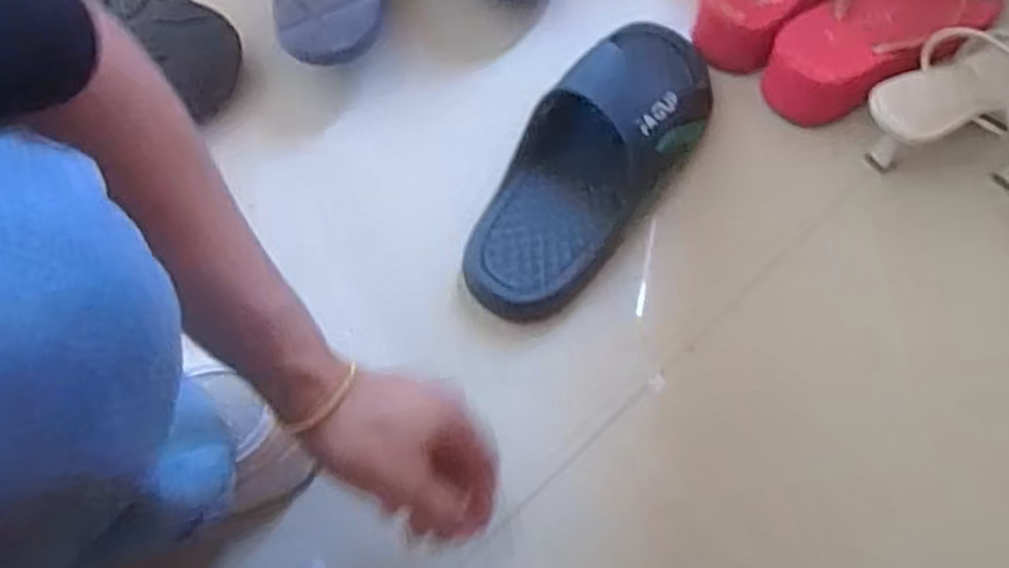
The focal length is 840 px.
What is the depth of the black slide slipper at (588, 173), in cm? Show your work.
Opposite edges: (687, 38), (478, 304)
Real size across the view ~ 24.2 cm
Size in the image = sqrt((687 - 478)**2 + (304 - 38)**2) = 338 px
Distance = focal length * real size / size in the image = 840 * 24.2 / 338 = 60.1 cm
